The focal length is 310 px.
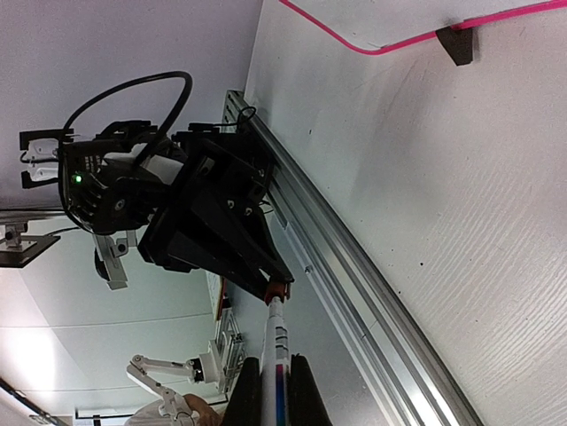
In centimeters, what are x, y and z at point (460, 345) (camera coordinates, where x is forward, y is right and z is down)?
(20.2, 14.9, 10.7)

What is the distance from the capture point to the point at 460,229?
206 mm

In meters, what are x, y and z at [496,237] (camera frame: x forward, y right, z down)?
(0.176, 0.154, 0.016)

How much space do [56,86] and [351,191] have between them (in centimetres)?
63.0

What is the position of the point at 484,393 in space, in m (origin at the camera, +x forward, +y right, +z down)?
(0.174, 0.164, 0.142)

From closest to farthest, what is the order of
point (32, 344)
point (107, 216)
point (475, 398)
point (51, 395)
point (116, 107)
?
point (107, 216) → point (475, 398) → point (116, 107) → point (32, 344) → point (51, 395)

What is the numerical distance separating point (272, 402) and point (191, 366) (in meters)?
0.99

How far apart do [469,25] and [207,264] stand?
241 millimetres

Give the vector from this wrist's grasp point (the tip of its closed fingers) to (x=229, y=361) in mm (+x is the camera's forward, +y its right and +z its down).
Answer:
(703, -136, 369)

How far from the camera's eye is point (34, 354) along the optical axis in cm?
152.3

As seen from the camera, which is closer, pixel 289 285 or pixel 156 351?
pixel 289 285

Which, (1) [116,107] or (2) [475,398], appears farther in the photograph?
(1) [116,107]

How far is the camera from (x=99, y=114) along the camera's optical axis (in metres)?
0.57

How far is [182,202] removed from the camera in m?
0.20

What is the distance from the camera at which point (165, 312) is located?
5.365ft

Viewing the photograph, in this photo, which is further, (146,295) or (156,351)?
(156,351)

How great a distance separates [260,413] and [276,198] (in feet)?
1.42

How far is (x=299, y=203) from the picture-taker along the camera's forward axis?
425 millimetres

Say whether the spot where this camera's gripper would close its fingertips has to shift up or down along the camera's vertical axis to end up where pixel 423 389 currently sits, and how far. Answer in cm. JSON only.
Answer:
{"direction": "down", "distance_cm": 10.8}

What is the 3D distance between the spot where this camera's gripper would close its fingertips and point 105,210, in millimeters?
110

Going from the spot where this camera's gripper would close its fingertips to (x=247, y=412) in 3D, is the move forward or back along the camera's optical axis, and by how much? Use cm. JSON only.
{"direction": "back", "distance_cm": 3.0}

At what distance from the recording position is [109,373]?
1.91m

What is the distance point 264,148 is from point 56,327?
70.05 inches

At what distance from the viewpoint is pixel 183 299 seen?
1.61m

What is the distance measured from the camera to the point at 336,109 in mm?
345

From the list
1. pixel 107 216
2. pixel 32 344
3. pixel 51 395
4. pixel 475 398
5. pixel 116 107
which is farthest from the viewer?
pixel 51 395
